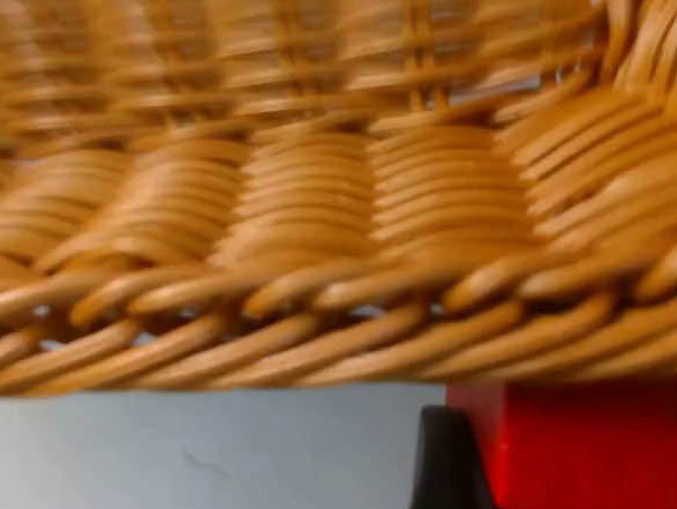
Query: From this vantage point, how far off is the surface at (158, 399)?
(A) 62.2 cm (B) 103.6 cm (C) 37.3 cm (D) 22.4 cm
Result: (D) 22.4 cm
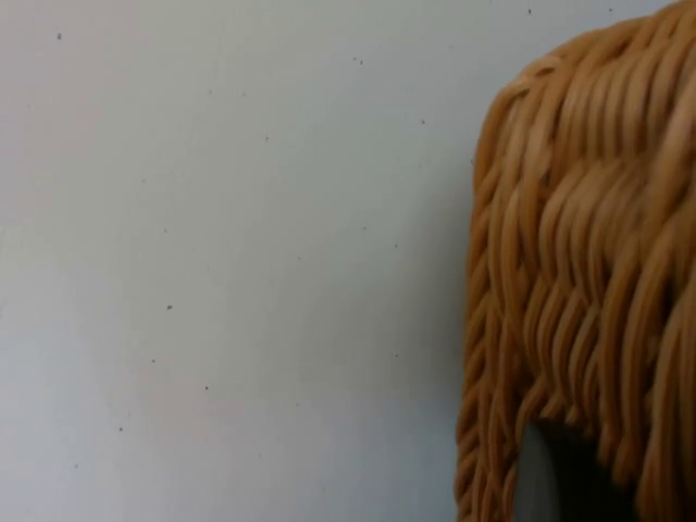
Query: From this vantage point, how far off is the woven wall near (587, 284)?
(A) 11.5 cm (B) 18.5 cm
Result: (A) 11.5 cm
